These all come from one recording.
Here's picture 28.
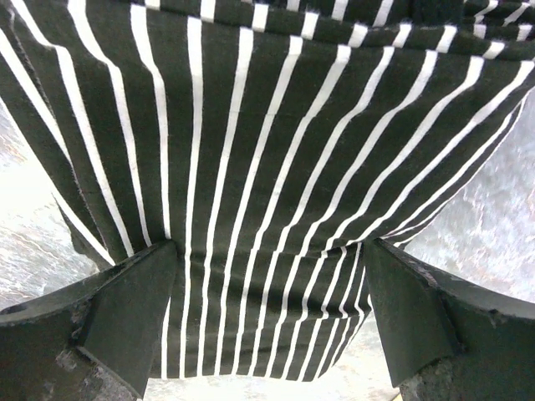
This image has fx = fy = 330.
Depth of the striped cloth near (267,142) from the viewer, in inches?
4.4 inches.

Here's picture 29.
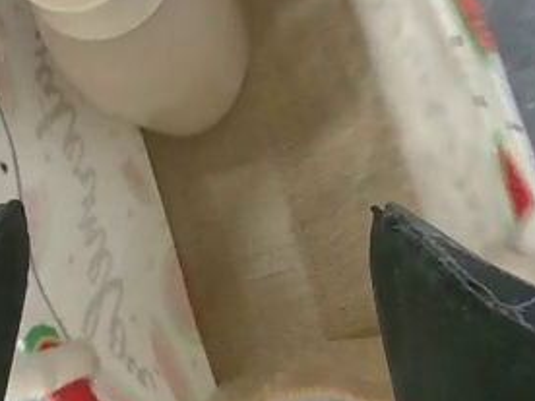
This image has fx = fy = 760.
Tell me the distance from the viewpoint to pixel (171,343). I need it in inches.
12.6 inches.

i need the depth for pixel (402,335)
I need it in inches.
5.0 inches.

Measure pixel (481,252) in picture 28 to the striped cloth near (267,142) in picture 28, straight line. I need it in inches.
5.2 inches.

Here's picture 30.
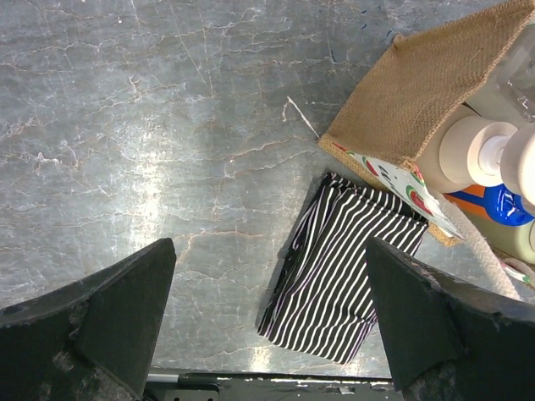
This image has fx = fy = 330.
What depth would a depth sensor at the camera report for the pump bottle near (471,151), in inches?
7.9 inches.

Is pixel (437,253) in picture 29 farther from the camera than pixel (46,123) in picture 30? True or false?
False.

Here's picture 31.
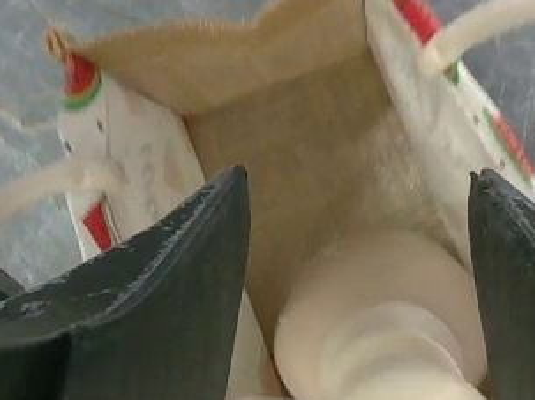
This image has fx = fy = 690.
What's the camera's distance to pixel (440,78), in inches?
9.1 inches.

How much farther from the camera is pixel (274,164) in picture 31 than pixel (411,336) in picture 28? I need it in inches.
11.4 inches.

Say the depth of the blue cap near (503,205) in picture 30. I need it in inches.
9.8 inches.

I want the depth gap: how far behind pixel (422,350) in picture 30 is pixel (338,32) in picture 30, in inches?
9.2 inches.

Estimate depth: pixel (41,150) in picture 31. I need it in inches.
16.1 inches.

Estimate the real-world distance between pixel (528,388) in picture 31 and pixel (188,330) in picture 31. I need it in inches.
1.9 inches.

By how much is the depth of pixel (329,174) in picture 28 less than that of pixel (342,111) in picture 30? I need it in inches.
8.7 inches.

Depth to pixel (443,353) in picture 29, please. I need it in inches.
4.2 inches.

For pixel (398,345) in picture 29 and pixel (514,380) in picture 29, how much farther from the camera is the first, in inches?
1.8 inches.

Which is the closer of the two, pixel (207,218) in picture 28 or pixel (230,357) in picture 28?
Pixel (207,218) in picture 28.

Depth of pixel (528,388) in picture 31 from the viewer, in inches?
3.7 inches.

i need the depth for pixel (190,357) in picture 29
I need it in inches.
13.2 inches.

